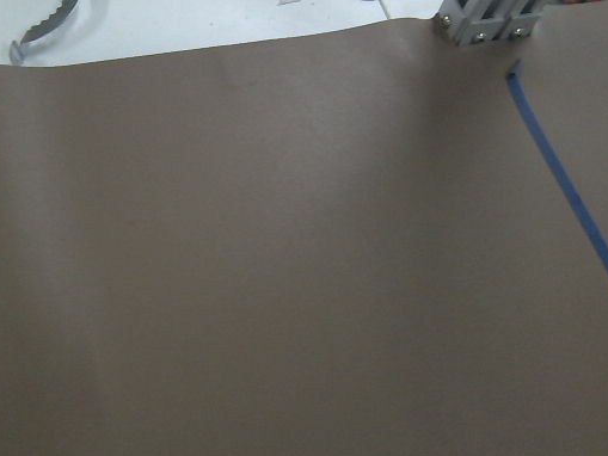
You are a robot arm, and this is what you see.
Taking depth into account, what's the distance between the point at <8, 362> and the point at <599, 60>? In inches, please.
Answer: roughly 17.8 in
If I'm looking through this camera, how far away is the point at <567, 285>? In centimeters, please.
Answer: I'd estimate 34.6 cm.
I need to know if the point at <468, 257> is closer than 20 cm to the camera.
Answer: no
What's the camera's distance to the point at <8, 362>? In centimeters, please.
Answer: Depth: 26.7 cm.
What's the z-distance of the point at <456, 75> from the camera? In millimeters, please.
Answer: Roughly 400 mm.
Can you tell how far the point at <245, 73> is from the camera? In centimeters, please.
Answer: Looks like 36.7 cm.
